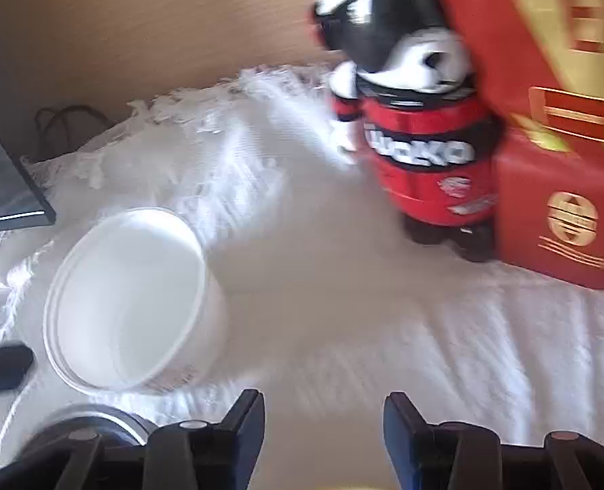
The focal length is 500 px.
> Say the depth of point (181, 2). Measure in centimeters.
38.2 centimeters
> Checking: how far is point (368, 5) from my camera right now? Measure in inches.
8.6 inches
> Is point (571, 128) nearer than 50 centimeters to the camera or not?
yep
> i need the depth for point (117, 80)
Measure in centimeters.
46.5 centimeters
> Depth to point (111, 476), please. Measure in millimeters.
81 millimeters
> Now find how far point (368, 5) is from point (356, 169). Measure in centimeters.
19.6 centimeters
